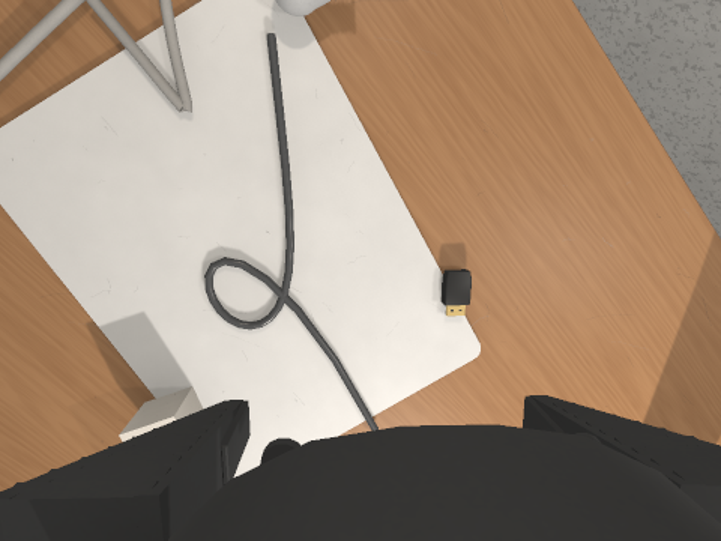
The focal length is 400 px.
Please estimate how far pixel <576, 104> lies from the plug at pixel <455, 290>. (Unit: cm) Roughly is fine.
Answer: Close to 16 cm.
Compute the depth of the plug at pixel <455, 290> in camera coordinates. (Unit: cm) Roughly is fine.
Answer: Depth: 30 cm.
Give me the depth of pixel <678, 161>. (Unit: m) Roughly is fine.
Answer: The camera is 0.66 m from pixel <678, 161>.
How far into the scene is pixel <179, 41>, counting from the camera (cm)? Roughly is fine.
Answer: 25 cm from the camera.
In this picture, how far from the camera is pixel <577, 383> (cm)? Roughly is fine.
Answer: It's 34 cm away.
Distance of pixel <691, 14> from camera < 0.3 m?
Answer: No.
